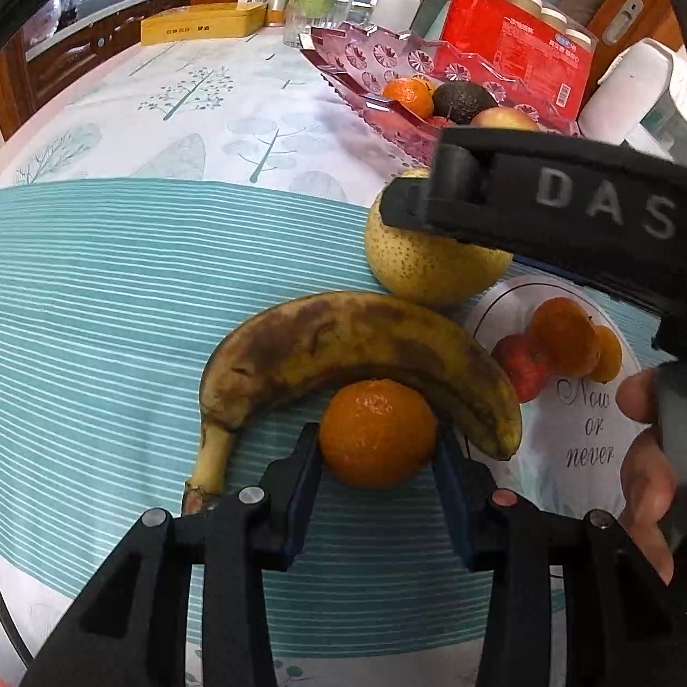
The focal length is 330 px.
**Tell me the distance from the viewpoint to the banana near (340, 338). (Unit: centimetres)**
roughly 11.7 cm

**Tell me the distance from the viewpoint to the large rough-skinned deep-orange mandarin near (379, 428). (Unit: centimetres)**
roughly 10.4 cm

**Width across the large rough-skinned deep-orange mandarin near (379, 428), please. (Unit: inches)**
roughly 1.6 in

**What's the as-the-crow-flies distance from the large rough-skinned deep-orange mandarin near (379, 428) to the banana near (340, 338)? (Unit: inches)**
roughly 1.4 in

